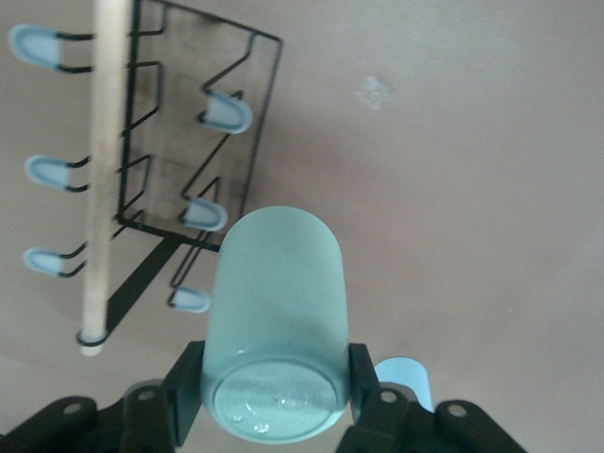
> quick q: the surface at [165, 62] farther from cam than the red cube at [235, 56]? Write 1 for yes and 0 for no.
Not in frame.
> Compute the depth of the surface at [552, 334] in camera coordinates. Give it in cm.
44.5
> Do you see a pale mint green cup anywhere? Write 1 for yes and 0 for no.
1
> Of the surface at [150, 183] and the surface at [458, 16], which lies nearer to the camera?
surface at [458, 16]
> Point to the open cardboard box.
Not in frame.
